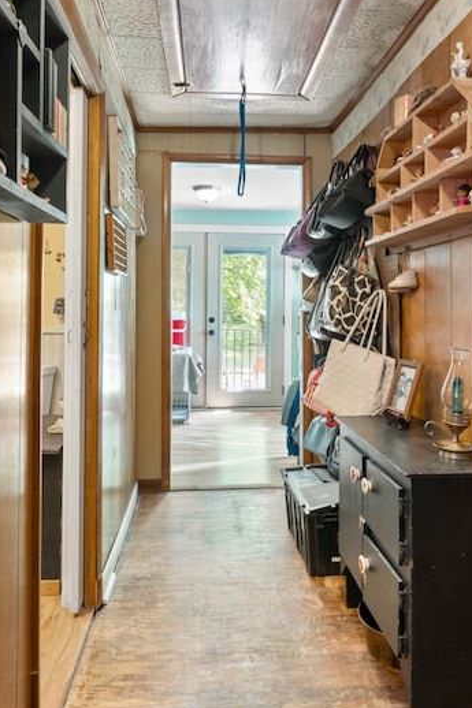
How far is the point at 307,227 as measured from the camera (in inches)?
129

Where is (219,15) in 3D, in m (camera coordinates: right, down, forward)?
(-0.06, -1.33, 2.16)

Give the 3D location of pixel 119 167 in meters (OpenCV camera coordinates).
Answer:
(-0.55, -0.90, 2.73)

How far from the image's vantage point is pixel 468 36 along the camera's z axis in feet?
6.14

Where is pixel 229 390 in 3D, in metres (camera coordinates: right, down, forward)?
(-0.07, 0.38, 6.99)

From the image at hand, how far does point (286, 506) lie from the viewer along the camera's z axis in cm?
332

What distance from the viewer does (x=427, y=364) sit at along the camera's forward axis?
2406 millimetres

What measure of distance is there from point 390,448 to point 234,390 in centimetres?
507

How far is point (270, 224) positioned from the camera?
677 cm

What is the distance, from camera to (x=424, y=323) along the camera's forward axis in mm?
2414

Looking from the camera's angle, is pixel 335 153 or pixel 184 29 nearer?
pixel 184 29

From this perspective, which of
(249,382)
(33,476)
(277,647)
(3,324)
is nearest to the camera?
(3,324)

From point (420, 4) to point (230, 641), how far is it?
8.26 feet

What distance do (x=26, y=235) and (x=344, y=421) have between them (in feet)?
5.02

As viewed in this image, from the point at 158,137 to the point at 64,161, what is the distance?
2777 mm

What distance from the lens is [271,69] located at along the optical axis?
272 cm

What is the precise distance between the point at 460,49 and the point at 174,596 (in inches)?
92.6

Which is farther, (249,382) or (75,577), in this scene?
(249,382)

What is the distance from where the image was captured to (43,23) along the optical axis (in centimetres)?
106

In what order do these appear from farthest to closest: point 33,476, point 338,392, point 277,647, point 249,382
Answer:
point 249,382 → point 338,392 → point 277,647 → point 33,476

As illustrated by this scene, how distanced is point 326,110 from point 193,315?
3682mm

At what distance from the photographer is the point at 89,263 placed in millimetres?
2365
